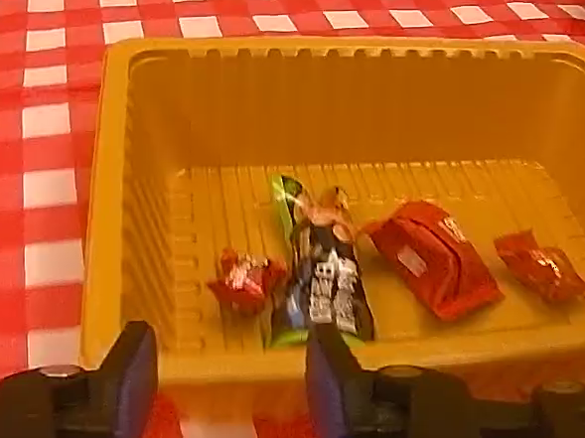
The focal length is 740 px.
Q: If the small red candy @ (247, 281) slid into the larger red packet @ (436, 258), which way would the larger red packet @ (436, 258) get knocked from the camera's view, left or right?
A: right
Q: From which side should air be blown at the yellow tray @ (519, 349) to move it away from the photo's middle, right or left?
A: left
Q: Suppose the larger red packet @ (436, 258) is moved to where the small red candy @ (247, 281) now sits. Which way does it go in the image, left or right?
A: left
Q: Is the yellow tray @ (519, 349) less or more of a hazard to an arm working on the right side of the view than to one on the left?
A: more
